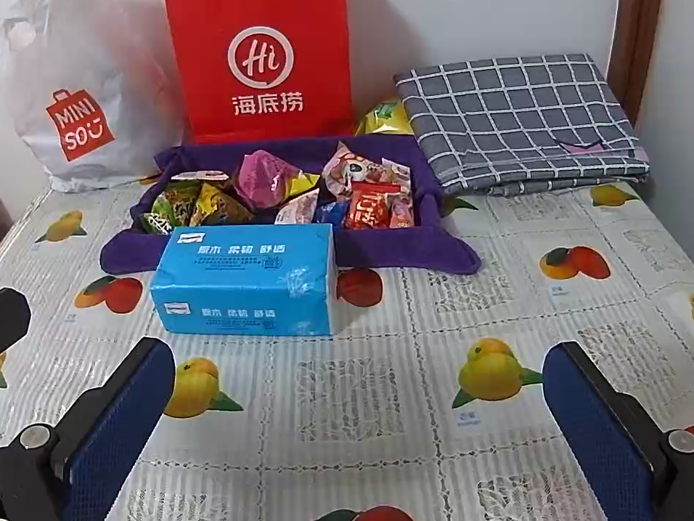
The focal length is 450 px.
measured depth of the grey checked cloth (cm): 59.3
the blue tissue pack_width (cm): 9.9
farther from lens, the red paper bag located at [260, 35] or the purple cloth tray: red paper bag
